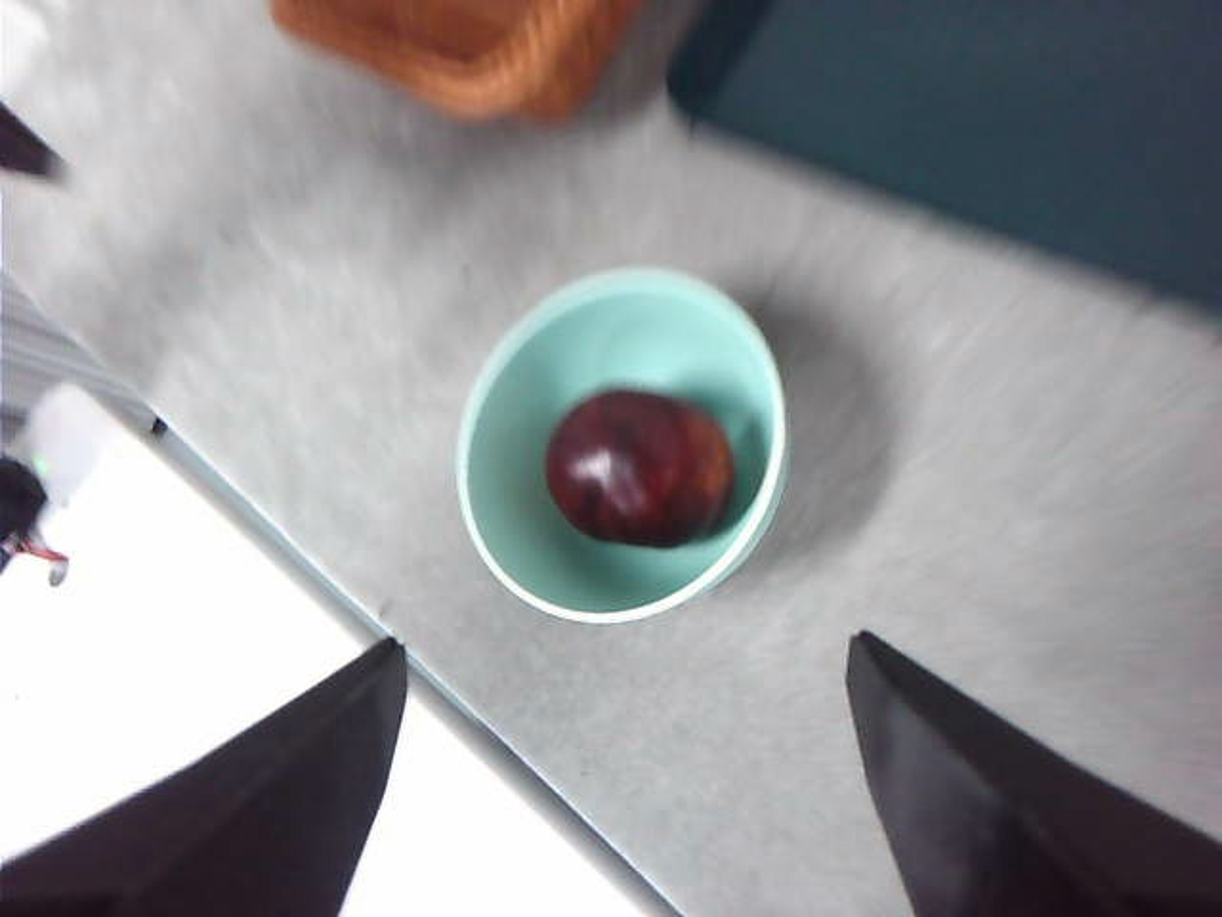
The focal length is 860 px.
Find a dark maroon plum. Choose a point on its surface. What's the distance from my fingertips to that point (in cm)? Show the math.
Where the fingertips would meet: at (633, 663), depth: about 12.3 cm
Dark maroon plum: at (638, 459), depth: about 27.4 cm
Ahead = object depth - fingertip depth = 27.4 - 12.3 = 15.1 cm
Right of the fingertips: about 0.3 cm
Down from the fingertips: about -2.9 cm
Distance = sqrt(ahead^2 + right^2 + down^2) = sqrt(15.1^2 + 0.3^2 + (-2.9)^2) = 15.4 cm
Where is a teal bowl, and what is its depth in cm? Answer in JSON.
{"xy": [646, 329], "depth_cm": 32.1}
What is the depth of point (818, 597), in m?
0.30
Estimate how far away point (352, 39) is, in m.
0.39
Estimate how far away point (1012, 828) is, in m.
0.08
